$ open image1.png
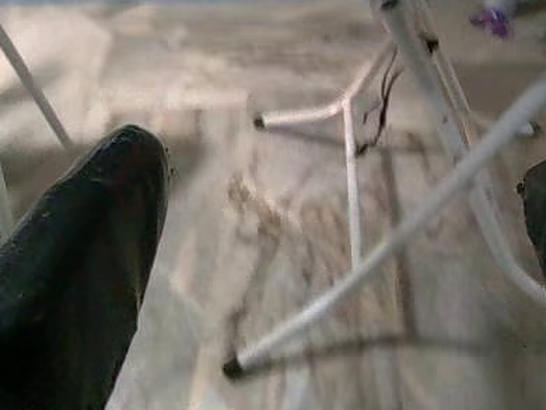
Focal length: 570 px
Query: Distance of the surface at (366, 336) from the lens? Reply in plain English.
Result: 88.7 centimetres.
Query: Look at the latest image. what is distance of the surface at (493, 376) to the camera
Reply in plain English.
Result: 83.2 centimetres.
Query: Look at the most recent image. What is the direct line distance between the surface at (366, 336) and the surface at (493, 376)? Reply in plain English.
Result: Looks like 19.1 centimetres.
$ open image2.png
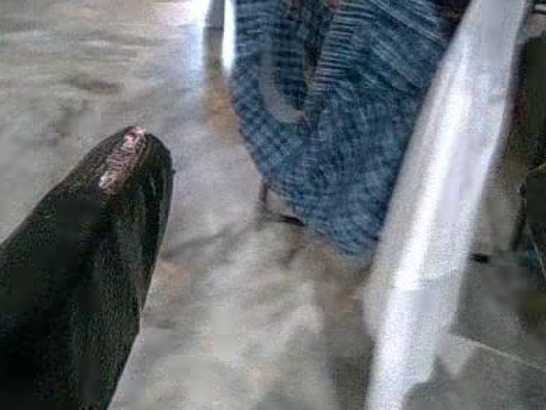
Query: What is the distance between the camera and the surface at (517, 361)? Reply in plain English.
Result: That's 103.5 centimetres.
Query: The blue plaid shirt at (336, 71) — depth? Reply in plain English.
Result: Close to 60.4 centimetres.
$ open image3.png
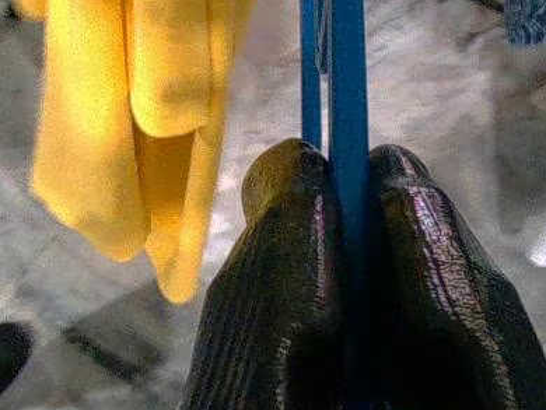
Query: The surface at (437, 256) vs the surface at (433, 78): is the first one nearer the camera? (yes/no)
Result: Yes
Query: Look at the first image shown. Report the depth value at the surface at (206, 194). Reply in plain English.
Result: About 108.6 centimetres.
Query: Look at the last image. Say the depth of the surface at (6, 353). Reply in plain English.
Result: It's roughly 68.7 centimetres from the lens.
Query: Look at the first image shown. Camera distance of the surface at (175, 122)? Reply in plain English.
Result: 122.2 centimetres.
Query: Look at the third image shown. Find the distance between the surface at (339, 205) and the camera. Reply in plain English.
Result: I'd estimate 7.8 centimetres.
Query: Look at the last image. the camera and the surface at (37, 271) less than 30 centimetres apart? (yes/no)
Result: No
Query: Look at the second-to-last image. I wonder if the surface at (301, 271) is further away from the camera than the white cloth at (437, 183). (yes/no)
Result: Yes
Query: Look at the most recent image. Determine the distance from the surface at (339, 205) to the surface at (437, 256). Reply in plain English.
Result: 1.8 centimetres or so.
